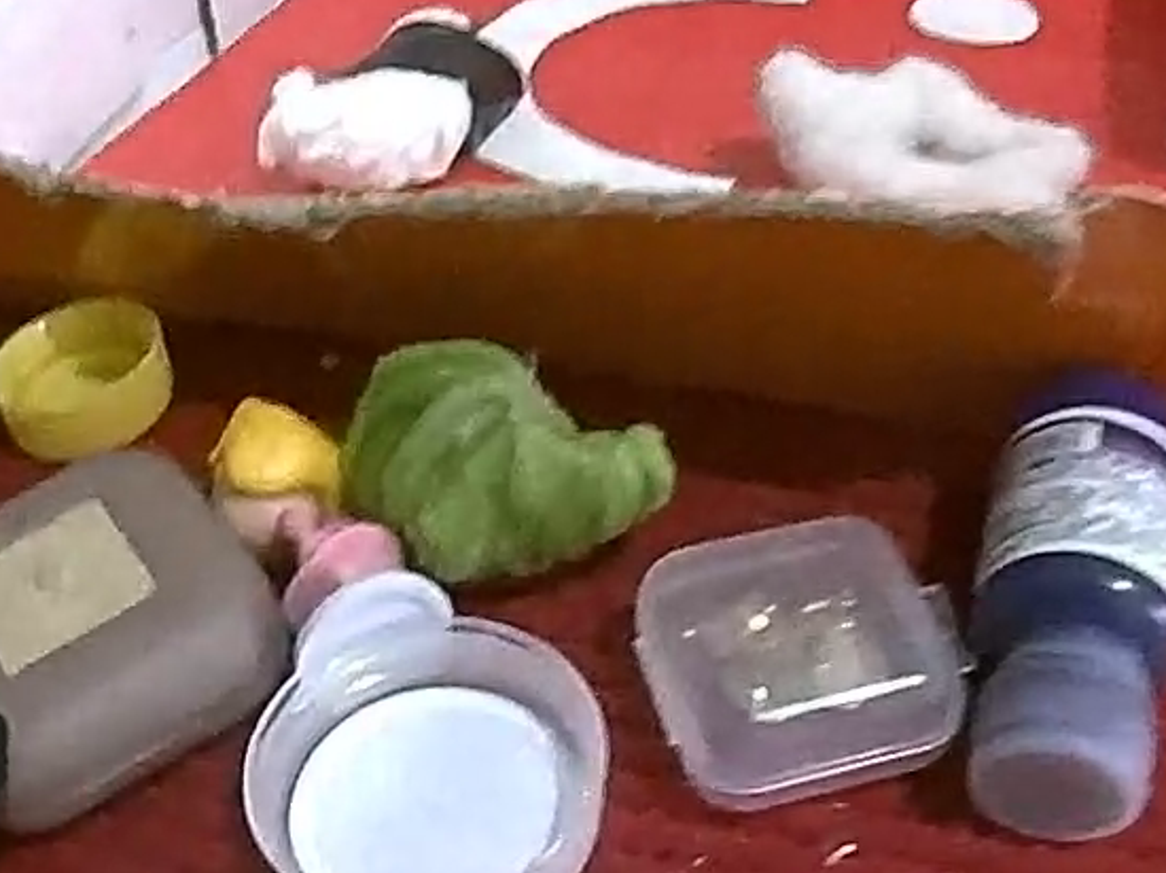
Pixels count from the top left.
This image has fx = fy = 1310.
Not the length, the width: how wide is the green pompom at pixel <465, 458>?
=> 37 millimeters
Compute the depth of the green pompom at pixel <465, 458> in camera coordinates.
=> 162 millimeters
